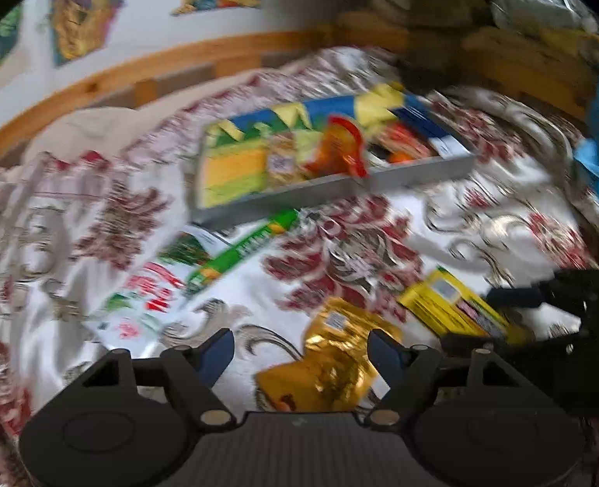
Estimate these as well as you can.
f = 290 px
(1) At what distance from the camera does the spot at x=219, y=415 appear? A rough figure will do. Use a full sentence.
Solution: The distance from the camera to the spot at x=219, y=415 is 6 cm.
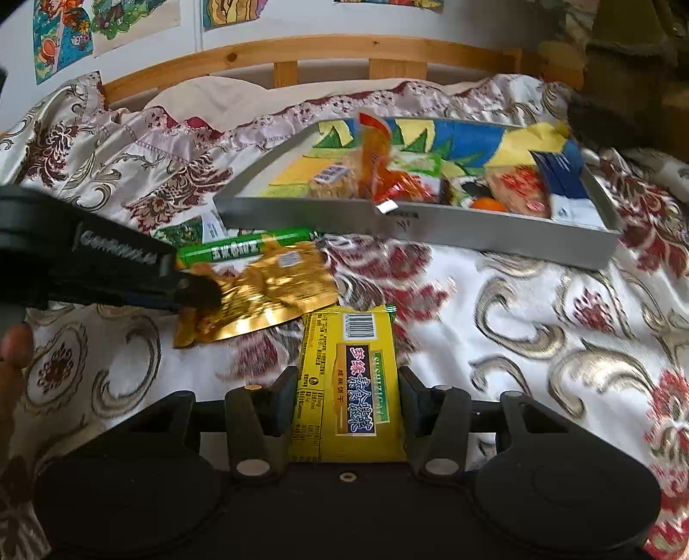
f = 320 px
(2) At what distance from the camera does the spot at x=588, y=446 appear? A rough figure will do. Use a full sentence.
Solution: The distance from the camera to the spot at x=588, y=446 is 5 cm.
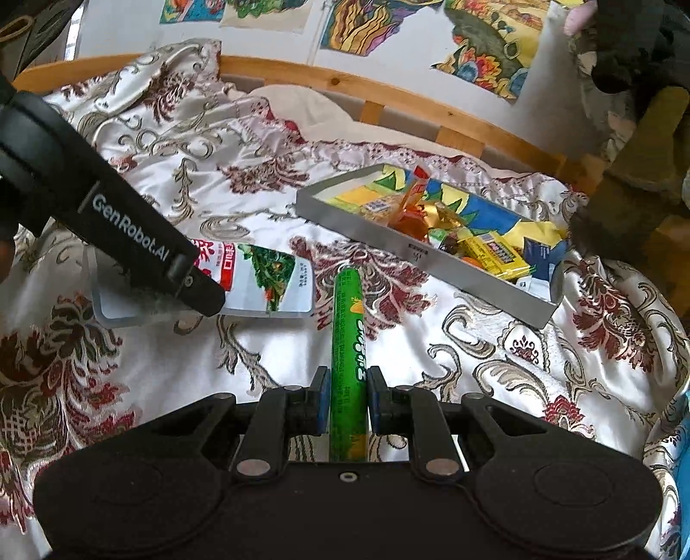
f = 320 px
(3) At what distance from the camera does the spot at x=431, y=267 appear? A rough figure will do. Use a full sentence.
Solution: The distance from the camera to the spot at x=431, y=267 is 35 cm.
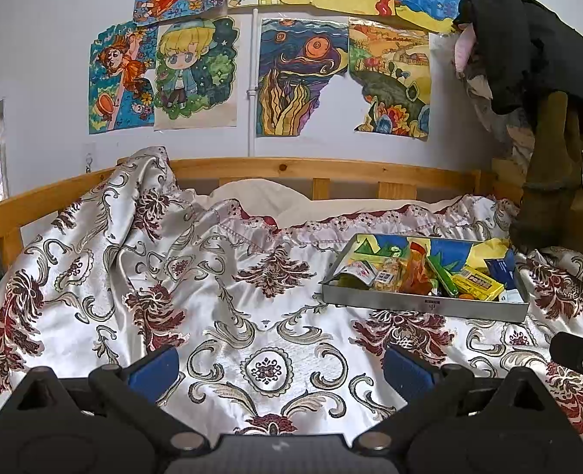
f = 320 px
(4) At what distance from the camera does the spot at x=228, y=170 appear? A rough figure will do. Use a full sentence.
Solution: The distance from the camera to the spot at x=228, y=170 is 88 cm.
